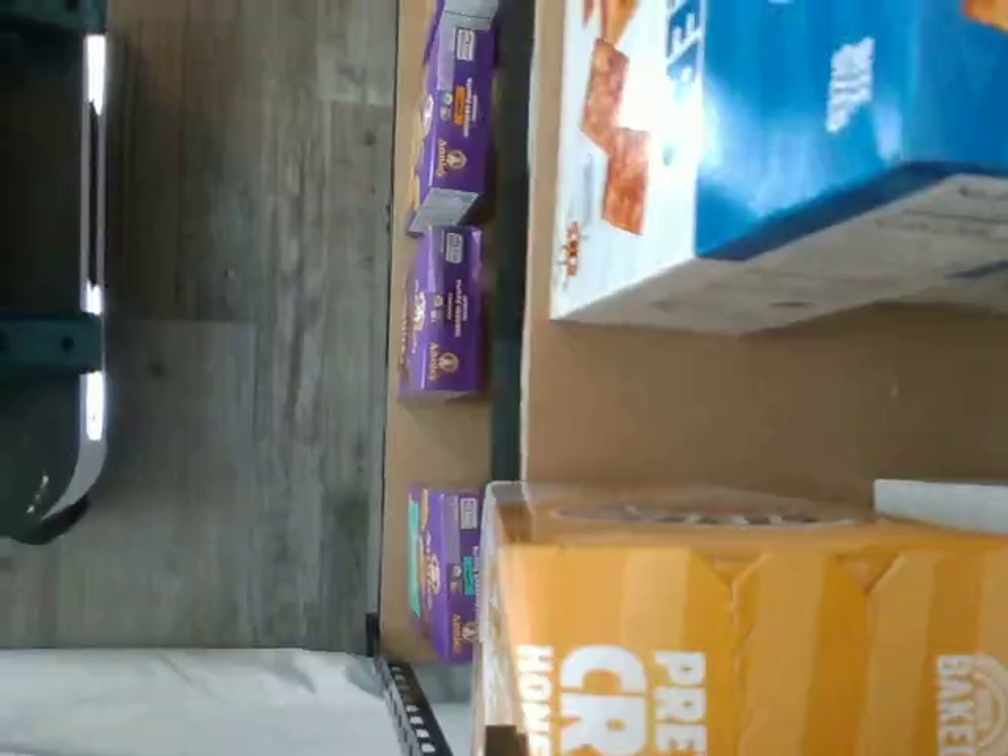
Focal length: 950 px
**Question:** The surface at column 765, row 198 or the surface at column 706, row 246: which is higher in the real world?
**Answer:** The surface at column 765, row 198 is higher.

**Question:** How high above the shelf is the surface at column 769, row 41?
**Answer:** Its height is 16.4 cm.

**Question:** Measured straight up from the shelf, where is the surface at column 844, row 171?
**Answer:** It's 19.3 cm up.

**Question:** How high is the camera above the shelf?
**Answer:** It's 33.3 cm up.

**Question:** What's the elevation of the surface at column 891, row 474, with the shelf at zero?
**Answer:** It's 0.0 cm up.

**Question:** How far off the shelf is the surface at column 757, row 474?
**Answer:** It's 0.0 cm up.

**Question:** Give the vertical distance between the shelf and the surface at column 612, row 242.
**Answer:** It's 7.1 cm up.

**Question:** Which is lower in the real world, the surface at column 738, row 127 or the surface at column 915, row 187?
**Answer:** The surface at column 738, row 127 is lower.

